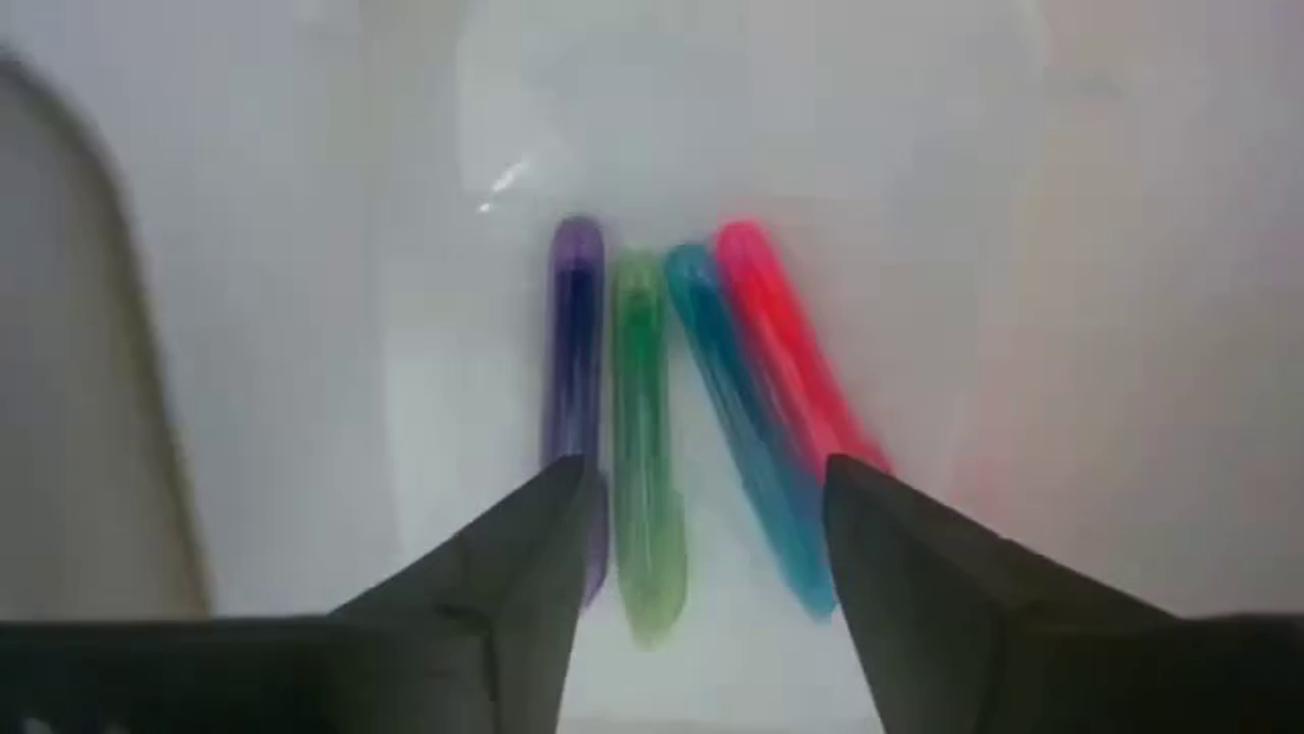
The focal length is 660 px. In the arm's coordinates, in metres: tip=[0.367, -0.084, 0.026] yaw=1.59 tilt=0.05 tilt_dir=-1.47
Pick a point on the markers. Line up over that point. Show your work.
Markers: at (642, 427)
Where the gripper would land: (705, 414)
Gap right in the picture: about -0.012 m
Gap up in the picture: about -0.001 m
Picture right, in the arm's axes = (cos(yaw), sin(yaw)) = (cos(1.59), sin(1.59)) = (-0.019, 1.000)
Picture up, in the arm's axes = (-sin(yaw), cos(yaw)) = (-1.000, -0.019)
Move = gap right * picture right + gap up * picture up = -0.012 * (-0.019, 1.000) + (-0.001) * (-1.000, -0.019) = (0.001, -0.012) m
Goal = tip + move = (0.367, -0.084) + (0.001, -0.012) = (0.368, -0.096) m
Distance to move = sqrt(0.001^2 + (-0.012)^2) = 0.012 m
Lined up before the move (within 0.02 m)? 0.012 < 0.02, so yes
